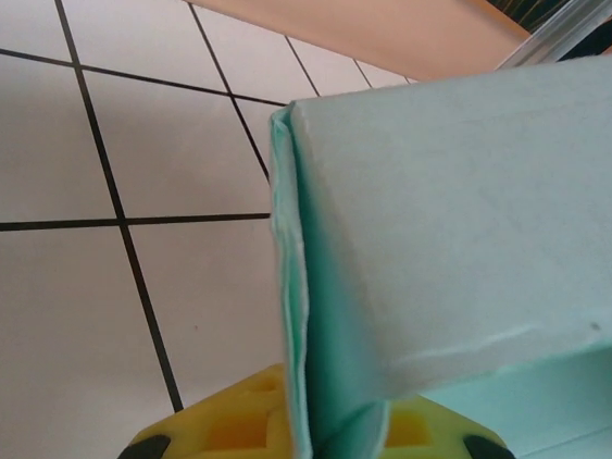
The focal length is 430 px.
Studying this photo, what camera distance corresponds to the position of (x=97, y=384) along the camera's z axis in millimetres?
155

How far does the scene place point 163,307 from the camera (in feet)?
0.61

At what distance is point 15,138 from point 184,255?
0.292 feet

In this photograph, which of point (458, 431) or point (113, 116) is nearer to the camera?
point (458, 431)

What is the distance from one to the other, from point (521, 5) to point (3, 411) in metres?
0.68

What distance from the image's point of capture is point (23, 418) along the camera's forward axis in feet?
0.45

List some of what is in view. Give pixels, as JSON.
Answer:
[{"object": "paper box", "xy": [459, 243]}]

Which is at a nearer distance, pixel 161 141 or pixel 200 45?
pixel 161 141

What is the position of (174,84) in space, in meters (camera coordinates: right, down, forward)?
(-0.083, -0.092, 0.272)

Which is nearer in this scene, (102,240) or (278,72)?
(102,240)

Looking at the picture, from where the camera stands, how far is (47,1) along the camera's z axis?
0.803 ft

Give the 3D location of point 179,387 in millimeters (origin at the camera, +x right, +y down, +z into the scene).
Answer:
(-51, 63, 171)

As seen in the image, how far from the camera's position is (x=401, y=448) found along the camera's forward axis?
60 millimetres

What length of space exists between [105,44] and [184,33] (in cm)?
7.0

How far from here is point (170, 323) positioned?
0.18 metres

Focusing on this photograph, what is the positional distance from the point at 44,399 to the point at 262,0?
37.1 cm

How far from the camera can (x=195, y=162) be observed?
24.5cm

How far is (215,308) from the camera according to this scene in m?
0.20
